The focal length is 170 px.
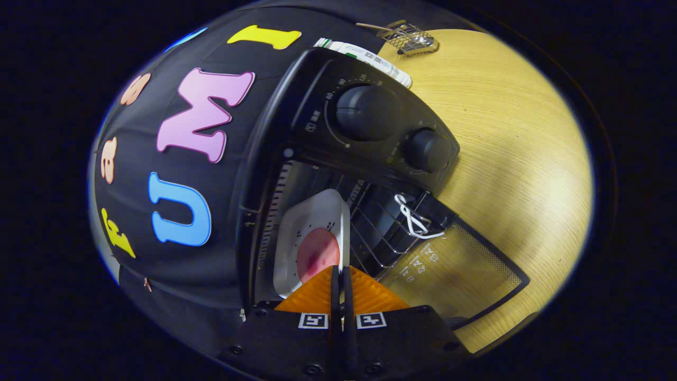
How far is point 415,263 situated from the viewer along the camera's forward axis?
0.20m

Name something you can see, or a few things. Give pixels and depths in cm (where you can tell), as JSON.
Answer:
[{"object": "wire rack", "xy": [378, 233]}, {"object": "smaller knob", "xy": [426, 151], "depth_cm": 11.0}, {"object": "pale wooden table", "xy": [508, 148]}, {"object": "white box", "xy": [365, 58]}, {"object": "larger knob", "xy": [365, 110], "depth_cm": 7.8}, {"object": "white square plate", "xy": [300, 235]}]

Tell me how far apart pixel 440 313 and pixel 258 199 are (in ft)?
0.79

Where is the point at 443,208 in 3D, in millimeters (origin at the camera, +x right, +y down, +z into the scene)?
(93, 12, 142)

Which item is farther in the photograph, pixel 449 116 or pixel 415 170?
pixel 449 116

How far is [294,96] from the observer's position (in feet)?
0.24

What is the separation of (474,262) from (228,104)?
2.359 ft

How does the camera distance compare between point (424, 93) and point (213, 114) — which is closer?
point (424, 93)

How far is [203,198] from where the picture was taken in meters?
0.48

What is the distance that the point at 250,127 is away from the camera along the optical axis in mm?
462

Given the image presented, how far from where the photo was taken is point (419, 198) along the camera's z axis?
0.521 feet

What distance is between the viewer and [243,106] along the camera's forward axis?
1.368 ft

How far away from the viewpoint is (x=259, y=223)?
106 mm

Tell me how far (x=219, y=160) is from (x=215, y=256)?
47.2 cm

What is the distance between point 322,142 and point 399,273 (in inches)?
8.79

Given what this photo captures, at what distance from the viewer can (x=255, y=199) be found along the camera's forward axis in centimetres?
9.6

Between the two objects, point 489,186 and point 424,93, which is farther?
point 424,93

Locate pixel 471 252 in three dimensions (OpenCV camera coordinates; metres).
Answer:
(0.138, 0.067, 0.139)
